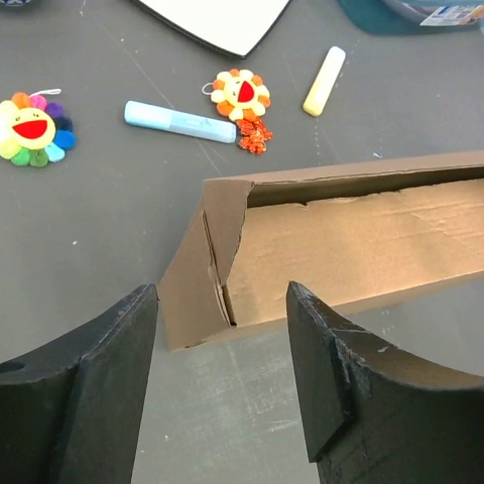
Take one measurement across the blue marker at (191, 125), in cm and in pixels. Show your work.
Actual size ~ 11.8 cm
Opposite edges: (124, 111), (235, 135)
Size in the image = sqrt((235 - 124)**2 + (135 - 111)**2) = 114 px
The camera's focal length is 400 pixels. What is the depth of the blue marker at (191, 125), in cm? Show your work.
Distance from the camera = focal length * actual size / size in the image = 400 * 11.8 / 114 = 41.4 cm
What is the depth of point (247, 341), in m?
0.369
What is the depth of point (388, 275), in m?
0.216
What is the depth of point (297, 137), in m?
0.463
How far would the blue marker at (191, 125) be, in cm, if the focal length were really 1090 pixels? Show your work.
Distance from the camera = focal length * actual size / size in the image = 1090 * 11.8 / 114 = 112.8 cm
